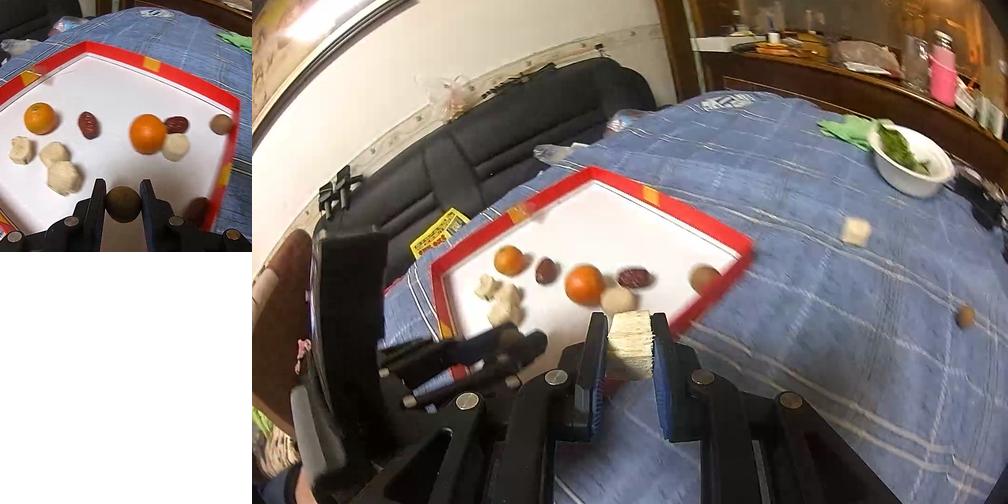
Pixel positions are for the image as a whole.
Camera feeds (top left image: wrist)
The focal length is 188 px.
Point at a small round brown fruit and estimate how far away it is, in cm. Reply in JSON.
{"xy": [123, 204], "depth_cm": 10.1}
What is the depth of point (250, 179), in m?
0.164
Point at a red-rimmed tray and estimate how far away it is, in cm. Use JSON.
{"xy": [199, 106], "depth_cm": 23.0}
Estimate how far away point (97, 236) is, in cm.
7.3
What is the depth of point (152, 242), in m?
0.071
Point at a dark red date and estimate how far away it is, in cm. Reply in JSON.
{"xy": [89, 125], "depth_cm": 17.6}
